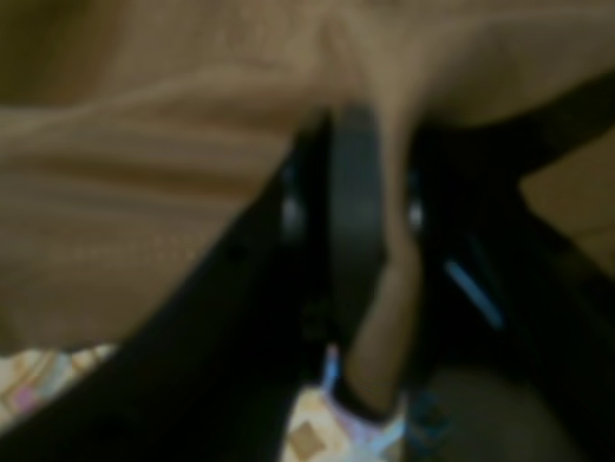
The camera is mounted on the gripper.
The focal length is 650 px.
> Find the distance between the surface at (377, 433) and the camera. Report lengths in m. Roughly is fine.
~0.15 m.
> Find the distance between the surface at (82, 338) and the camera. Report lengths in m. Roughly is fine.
~0.17 m.
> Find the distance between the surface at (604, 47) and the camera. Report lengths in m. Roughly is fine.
~0.12 m.
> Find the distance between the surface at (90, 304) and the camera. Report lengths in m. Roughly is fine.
~0.17 m.
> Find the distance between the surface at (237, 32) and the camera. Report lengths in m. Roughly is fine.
~0.16 m.
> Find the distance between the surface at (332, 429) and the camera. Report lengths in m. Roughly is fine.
~0.16 m.
